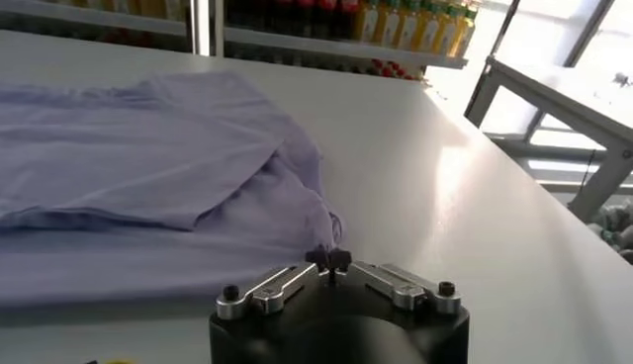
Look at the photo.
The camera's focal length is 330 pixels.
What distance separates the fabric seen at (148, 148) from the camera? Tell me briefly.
The depth of the fabric seen at (148, 148) is 0.323 meters.
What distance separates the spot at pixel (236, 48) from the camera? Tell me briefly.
The depth of the spot at pixel (236, 48) is 1.229 meters.
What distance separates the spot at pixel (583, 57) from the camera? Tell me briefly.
The depth of the spot at pixel (583, 57) is 2.001 meters.
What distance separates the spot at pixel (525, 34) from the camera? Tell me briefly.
The depth of the spot at pixel (525, 34) is 1.878 meters.
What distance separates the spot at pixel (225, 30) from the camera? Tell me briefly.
The depth of the spot at pixel (225, 30) is 1.012 meters.
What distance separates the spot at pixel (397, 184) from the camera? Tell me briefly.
The depth of the spot at pixel (397, 184) is 0.355 meters.
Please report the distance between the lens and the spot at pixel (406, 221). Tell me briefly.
The spot at pixel (406, 221) sits 0.308 meters from the camera.
